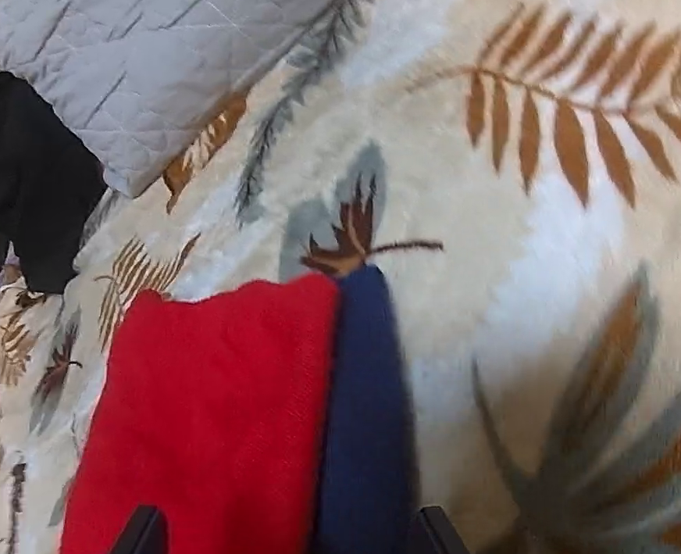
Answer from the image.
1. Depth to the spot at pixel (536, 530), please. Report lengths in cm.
approx. 12.0 centimeters
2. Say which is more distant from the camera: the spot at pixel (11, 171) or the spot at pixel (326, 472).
the spot at pixel (11, 171)
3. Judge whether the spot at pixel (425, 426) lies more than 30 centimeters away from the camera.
nope
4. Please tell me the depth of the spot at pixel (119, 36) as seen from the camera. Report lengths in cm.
approx. 36.8 centimeters
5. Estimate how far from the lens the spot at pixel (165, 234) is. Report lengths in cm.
approx. 40.0 centimeters
